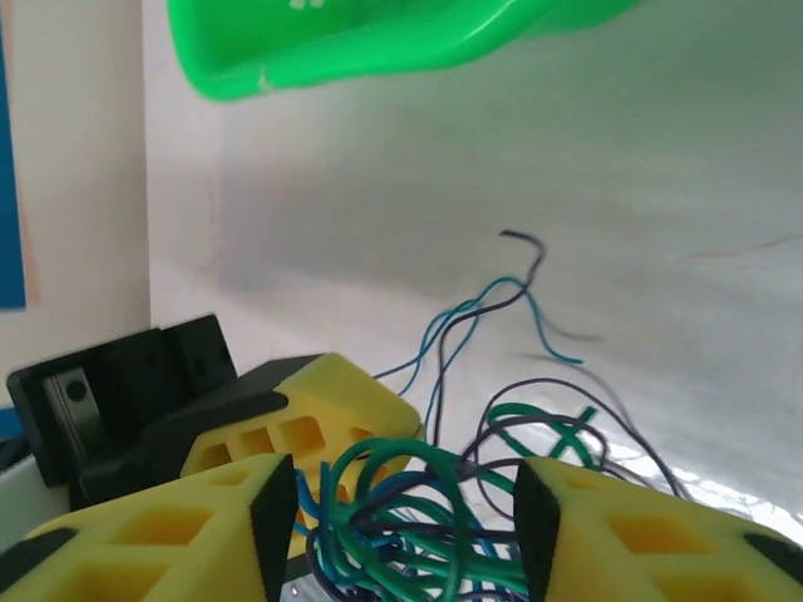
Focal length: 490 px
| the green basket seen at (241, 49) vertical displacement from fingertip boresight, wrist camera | 7 cm up |
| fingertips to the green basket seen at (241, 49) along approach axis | 23 cm |
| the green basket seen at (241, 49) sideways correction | 9 cm to the left |
